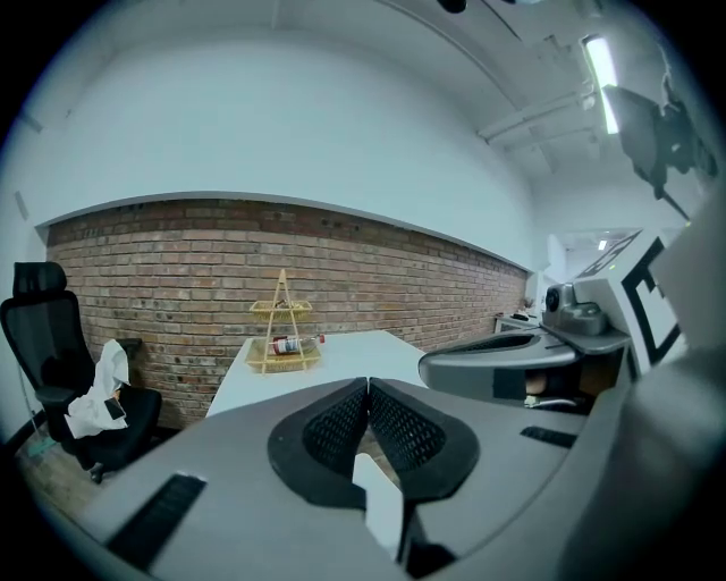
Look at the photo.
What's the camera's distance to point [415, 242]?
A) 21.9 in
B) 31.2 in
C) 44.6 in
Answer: C)
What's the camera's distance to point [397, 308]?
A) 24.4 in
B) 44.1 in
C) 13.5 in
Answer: B)
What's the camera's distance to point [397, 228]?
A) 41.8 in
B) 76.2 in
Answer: A)
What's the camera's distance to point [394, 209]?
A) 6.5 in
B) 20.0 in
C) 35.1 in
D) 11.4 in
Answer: C)
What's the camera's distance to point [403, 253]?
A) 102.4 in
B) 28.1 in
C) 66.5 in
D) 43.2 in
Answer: D)
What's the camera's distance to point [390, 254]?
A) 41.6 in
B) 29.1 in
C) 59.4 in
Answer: A)
